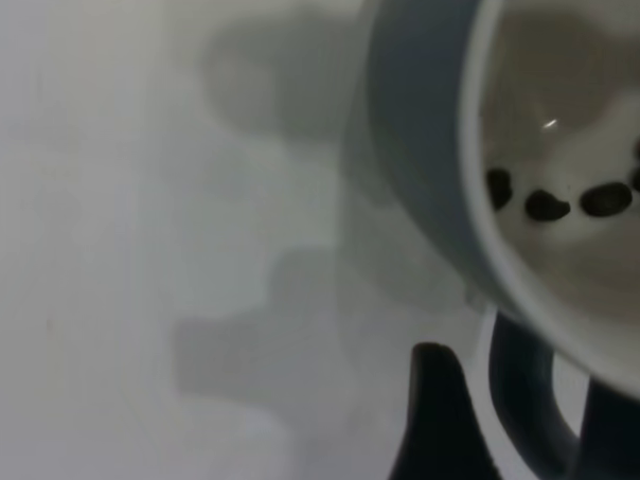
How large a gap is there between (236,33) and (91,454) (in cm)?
11.9

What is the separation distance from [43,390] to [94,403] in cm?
1.4

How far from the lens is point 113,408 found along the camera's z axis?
17.7 cm

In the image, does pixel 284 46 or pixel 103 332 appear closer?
pixel 284 46

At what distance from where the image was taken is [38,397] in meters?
0.18

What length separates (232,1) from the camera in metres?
0.15

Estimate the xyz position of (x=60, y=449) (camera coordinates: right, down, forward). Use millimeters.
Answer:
(-71, 58, 180)

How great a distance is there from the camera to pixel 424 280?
16.6 centimetres

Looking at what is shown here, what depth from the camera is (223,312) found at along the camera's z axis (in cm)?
16.8

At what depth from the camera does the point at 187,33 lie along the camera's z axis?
14.9 centimetres

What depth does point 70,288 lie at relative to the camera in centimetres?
16.7

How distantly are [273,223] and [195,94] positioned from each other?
0.04 meters

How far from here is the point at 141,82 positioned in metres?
0.15

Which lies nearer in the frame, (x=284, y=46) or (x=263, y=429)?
(x=284, y=46)

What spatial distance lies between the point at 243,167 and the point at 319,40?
0.114ft

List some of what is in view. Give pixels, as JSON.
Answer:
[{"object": "handle", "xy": [526, 400]}, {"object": "grey cup", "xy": [430, 139]}]

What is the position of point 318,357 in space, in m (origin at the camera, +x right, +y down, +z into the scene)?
(0.000, 0.031, 0.172)
